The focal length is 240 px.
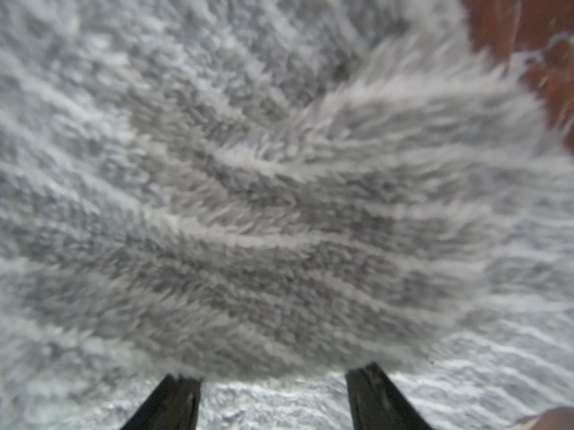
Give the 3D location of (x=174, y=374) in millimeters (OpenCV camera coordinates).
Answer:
(-36, 47, 75)

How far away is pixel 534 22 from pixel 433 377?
121mm

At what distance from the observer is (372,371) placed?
0.256 feet

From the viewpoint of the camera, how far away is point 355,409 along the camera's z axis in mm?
87

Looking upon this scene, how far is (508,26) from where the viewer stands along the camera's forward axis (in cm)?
7.7

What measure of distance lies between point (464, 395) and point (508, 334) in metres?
0.036

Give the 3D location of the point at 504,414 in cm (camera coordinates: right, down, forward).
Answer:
(10.4, 8.9, 12.2)

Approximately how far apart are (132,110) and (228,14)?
3.0 centimetres

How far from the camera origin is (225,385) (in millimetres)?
90

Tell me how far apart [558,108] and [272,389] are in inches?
5.45

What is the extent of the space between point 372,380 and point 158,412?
0.199 feet

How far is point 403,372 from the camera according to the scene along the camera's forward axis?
0.099m

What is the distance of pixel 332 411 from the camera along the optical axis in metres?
0.103

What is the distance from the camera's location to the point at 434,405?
11.4 cm

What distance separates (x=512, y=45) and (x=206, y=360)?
136mm

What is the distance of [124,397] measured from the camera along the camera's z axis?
8.2 cm

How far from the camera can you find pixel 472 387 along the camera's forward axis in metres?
0.114

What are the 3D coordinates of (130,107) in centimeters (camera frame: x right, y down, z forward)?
(-3.7, -2.4, 5.5)
